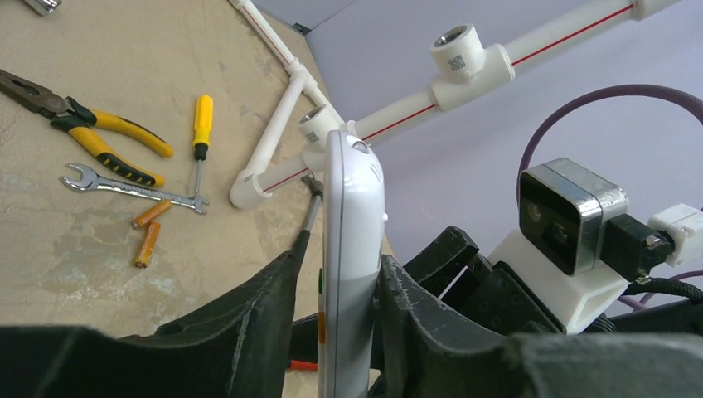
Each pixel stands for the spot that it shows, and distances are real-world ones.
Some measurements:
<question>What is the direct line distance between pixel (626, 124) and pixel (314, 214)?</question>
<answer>58 centimeters.</answer>
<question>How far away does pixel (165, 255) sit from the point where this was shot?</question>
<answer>33 centimeters.</answer>
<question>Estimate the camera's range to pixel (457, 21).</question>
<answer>75 centimeters.</answer>
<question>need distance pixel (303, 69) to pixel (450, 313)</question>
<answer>67 centimeters.</answer>
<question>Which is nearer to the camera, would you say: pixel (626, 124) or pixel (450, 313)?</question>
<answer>Pixel (450, 313).</answer>
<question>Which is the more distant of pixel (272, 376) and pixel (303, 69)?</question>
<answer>Pixel (303, 69).</answer>
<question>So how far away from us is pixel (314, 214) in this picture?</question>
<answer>56 centimeters.</answer>
